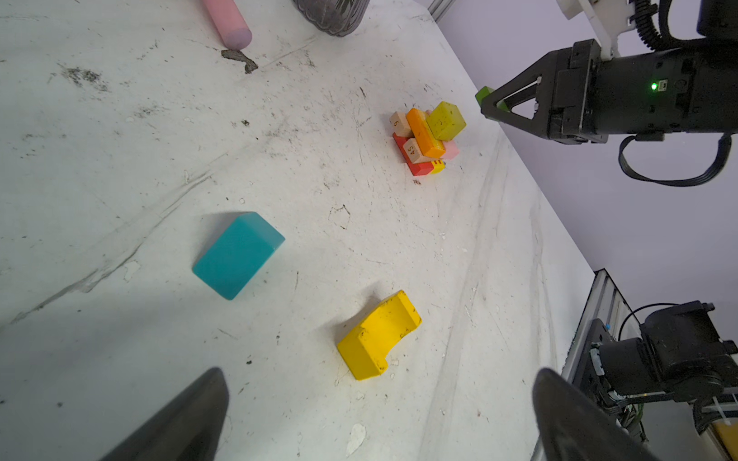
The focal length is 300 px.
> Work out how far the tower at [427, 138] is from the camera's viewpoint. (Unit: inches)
about 13.7 inches
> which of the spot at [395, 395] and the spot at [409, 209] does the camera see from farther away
the spot at [409, 209]
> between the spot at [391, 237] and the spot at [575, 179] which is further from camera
the spot at [575, 179]
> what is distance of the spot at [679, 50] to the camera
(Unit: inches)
about 7.8 inches
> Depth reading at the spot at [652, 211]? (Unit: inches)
about 23.4 inches
